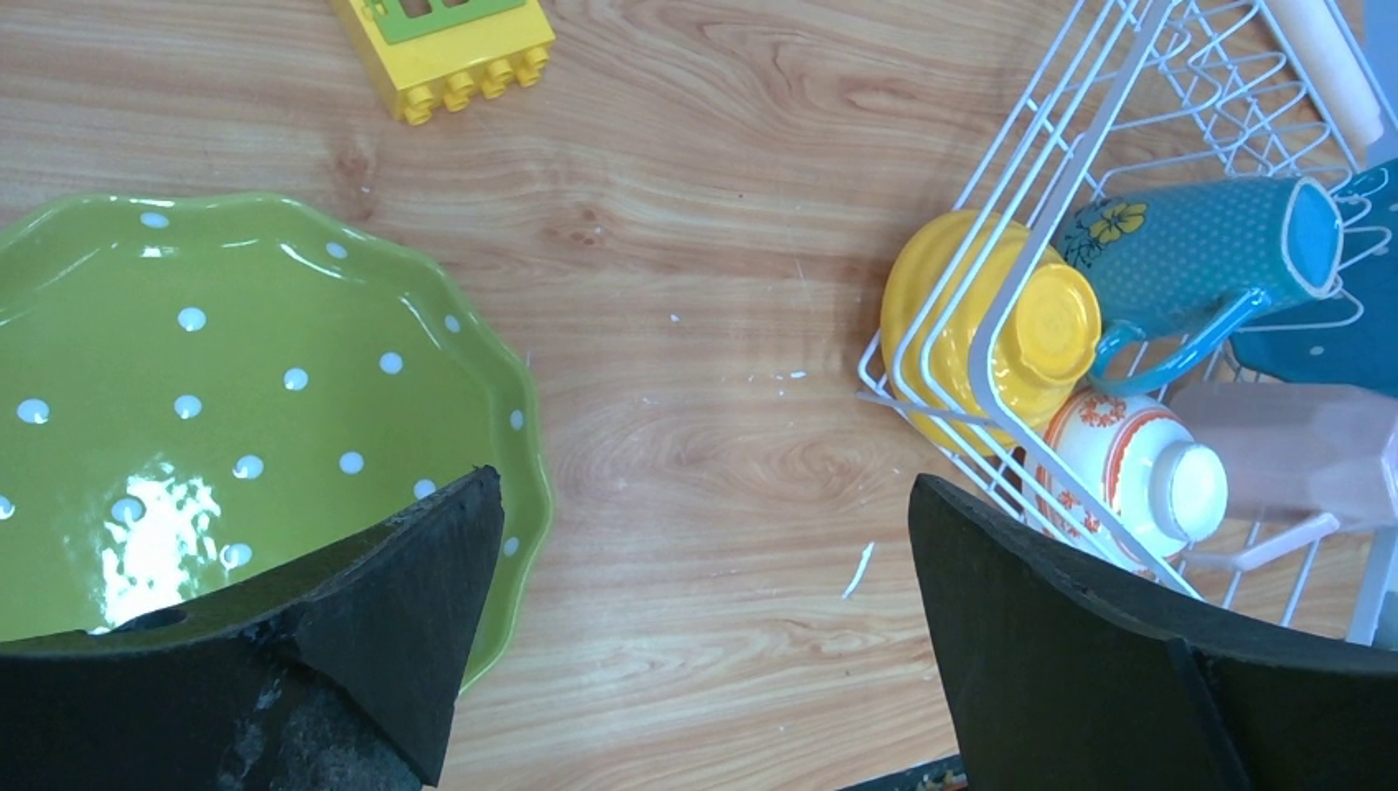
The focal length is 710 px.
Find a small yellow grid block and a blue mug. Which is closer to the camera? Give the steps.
Small yellow grid block: at (487, 53), depth ≈ 25.8 cm
Blue mug: at (1200, 256), depth ≈ 33.2 cm
Depths: 25.8 < 33.2
Closer to the camera: small yellow grid block
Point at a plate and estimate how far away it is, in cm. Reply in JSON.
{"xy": [264, 378], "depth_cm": 23.4}
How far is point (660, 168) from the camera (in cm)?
32.2
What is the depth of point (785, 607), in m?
0.347
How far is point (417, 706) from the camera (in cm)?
10.5
